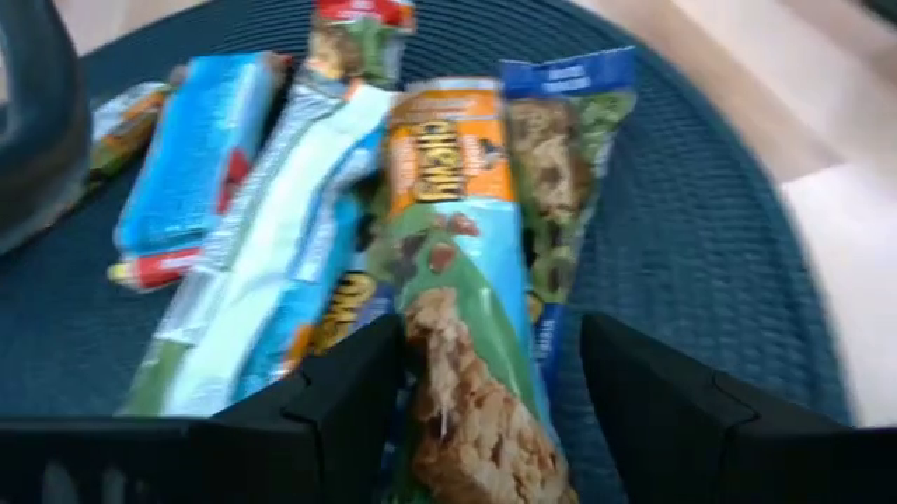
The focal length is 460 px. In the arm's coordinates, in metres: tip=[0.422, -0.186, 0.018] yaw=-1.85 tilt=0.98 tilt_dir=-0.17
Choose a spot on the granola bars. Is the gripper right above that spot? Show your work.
Granola bars: at (463, 280)
Going straight down, the gripper lands at: (493, 336)
Offset right in the image ≈ -0.005 m
Offset up in the image ≈ 0.004 m
Image right, in the arm's axes = (cos(yaw), sin(yaw)) = (cos(-1.85), sin(-1.85)) = (-0.276, -0.961)
Image up, in the arm's axes = (-sin(yaw), cos(yaw)) = (0.961, -0.276)
Move = offset right · image right + offset up · image up = -0.005 · (-0.276, -0.961) + 0.004 · (0.961, -0.276) = (0.005, 0.004) m
Goal = tip + move = (0.422, -0.186) + (0.005, 0.004) = (0.427, -0.182) m
Length of the move = √(0.005² + 0.004²) = 0.006 m
Lined up (within 0.02 m)? 0.006 < 0.02, so yes
